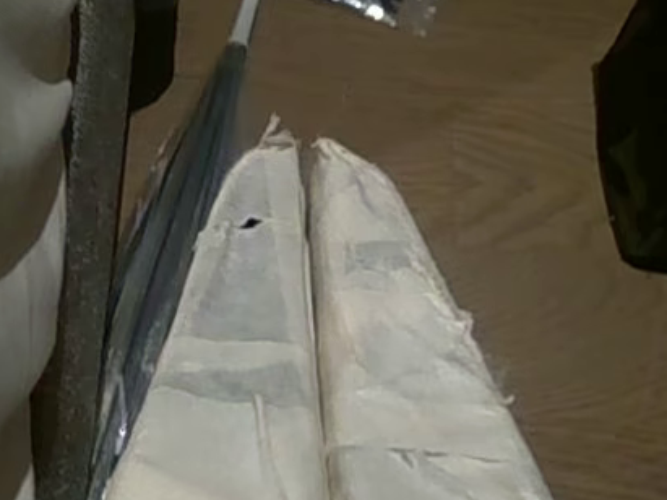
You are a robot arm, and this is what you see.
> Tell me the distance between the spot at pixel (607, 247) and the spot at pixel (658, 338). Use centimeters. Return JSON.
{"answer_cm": 7.9}
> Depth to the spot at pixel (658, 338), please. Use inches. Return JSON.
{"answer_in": 32.5}
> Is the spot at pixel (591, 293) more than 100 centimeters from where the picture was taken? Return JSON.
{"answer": false}
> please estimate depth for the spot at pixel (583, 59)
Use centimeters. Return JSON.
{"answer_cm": 92.0}
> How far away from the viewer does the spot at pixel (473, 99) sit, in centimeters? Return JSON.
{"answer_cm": 89.3}
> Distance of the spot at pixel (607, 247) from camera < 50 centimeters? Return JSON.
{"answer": false}
